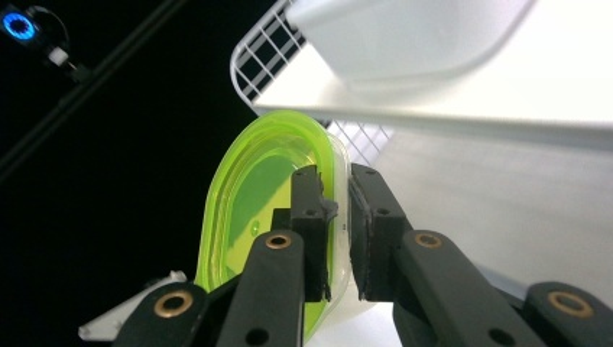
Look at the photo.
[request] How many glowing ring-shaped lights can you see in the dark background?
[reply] There is one glowing ring-shaped light.
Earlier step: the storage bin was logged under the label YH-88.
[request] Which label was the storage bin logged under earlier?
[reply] YH-88
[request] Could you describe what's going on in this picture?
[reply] A dark gripper with two jaws is closed on the rim of a lidded container. Beside it are pale surfaces and a white wire rack, seen at a tilted angle. The left side of the background is mostly black, with a small glowing light in the upper corner.
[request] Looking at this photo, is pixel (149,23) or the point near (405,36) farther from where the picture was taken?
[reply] pixel (149,23)
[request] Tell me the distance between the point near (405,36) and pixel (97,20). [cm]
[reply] ~101.9cm
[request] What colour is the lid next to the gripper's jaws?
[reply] The lid is bright lime green.
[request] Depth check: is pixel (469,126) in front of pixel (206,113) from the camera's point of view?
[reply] yes
